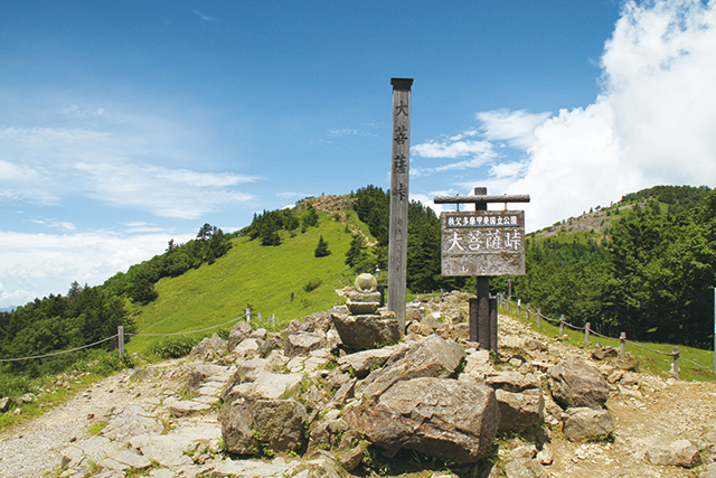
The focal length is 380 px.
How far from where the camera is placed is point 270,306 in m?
45.1

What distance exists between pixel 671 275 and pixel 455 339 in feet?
75.4

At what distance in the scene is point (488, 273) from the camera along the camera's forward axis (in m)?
10.3

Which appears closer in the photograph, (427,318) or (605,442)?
(605,442)

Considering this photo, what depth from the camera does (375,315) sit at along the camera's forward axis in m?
9.84

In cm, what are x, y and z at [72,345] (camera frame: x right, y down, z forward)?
(-3454, 1284, 4553)

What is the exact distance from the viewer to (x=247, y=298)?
5381 cm

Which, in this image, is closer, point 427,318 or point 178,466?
point 178,466

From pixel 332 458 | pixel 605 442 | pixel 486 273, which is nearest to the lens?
pixel 332 458

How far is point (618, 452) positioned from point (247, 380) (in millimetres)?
7501

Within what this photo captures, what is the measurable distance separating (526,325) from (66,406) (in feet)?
63.3

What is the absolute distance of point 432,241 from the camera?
45656 mm

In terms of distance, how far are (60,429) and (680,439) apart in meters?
14.1

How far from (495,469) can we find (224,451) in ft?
15.2

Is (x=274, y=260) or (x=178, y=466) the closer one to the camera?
(x=178, y=466)

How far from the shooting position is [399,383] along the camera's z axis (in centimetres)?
654

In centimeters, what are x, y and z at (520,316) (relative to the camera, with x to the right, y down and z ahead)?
(983, 466, 2275)

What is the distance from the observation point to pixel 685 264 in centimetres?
2341

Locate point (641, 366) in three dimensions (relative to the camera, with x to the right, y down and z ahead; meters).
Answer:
(9.30, 4.18, 12.35)

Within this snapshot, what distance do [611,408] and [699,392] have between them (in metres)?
3.12

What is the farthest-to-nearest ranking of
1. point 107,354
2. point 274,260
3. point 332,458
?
point 274,260 > point 107,354 > point 332,458

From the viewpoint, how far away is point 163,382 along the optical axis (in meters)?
12.4

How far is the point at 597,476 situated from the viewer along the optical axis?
259 inches
